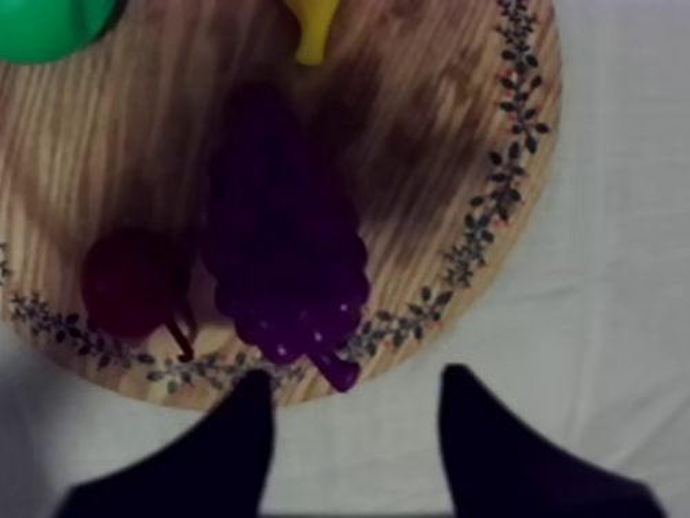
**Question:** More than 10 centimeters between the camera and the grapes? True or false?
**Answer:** true

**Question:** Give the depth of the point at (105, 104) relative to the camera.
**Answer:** The camera is 20.6 centimeters from the point at (105, 104).

